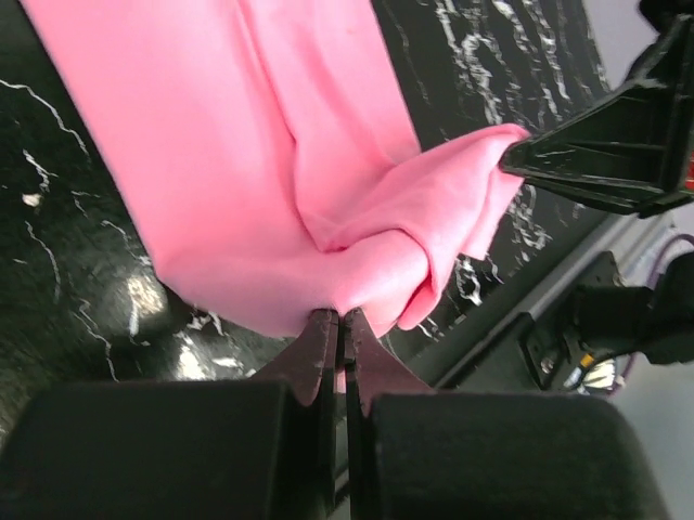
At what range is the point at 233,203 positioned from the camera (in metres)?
0.245

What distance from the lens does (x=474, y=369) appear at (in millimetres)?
352

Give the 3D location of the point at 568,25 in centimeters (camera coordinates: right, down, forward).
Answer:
(26.3, -28.5, 49.9)

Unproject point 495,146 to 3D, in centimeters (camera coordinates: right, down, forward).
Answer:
(8.4, -6.7, 24.2)

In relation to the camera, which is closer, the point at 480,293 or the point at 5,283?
the point at 5,283

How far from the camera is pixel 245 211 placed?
248mm

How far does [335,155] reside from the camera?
11.23 inches

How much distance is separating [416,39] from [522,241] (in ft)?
0.682

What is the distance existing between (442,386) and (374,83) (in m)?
0.240

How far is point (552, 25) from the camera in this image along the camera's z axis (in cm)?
47.7

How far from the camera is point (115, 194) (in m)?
0.218

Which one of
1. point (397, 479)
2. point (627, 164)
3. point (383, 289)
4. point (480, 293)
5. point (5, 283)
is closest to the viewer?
point (397, 479)

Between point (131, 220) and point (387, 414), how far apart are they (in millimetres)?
222

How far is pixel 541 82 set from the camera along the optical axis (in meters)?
0.453

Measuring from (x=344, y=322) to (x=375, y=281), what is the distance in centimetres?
2.8

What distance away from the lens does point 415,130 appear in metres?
0.341

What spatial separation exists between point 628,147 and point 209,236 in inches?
9.22

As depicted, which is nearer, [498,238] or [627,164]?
[627,164]

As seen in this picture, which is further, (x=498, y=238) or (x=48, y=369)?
(x=498, y=238)

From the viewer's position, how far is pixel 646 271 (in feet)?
1.815

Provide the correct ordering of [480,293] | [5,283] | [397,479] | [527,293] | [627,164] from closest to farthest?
[397,479], [5,283], [627,164], [480,293], [527,293]

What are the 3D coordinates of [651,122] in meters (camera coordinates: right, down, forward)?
(0.166, -0.077, 0.229)

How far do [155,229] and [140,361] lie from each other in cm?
6.9
